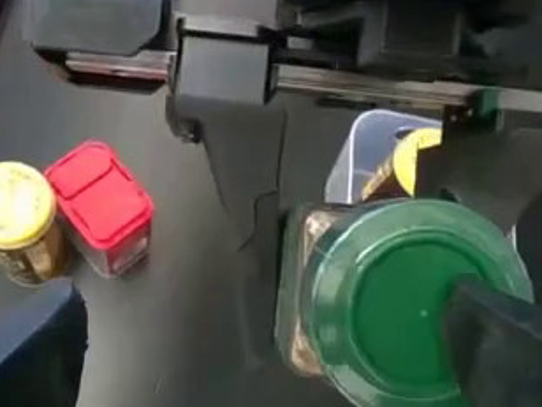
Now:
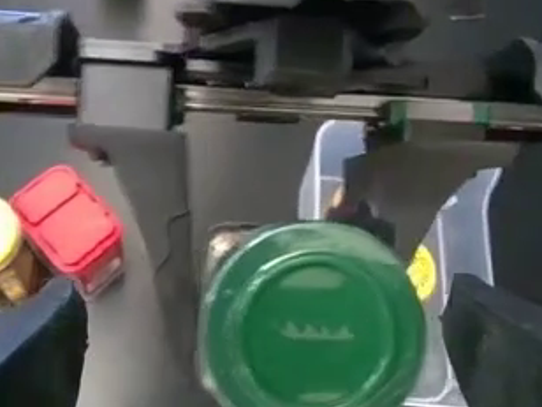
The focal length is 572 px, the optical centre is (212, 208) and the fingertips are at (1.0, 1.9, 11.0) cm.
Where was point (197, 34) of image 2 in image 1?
[296, 12]
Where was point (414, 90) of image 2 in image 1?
[505, 80]
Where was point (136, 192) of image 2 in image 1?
[225, 167]
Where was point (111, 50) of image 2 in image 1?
[210, 24]
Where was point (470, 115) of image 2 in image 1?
out of view
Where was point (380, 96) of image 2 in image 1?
[471, 84]
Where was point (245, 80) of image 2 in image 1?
[339, 60]
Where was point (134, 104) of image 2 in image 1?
[232, 80]
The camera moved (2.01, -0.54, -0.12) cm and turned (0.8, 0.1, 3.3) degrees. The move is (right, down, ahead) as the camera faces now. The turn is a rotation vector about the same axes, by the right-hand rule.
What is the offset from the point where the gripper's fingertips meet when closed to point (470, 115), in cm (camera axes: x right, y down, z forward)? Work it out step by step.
In image 1: out of view, so can't triangulate
Depth by eye: about 14.5 cm
Right of the camera = (x - centre x) * depth / focal length = (470 - 212) * 14.5 / 572 = 6.5 cm
Down from the camera = (y - centre y) * depth / focal length = (115 - 208) * 14.5 / 572 = -2.4 cm
Offset = (right, down, depth) - fingertips = (6.5, -2.4, 14.5) - (1.0, 1.9, 11.0) = (5.5, -4.3, 3.5) cm
Between the fingers? no
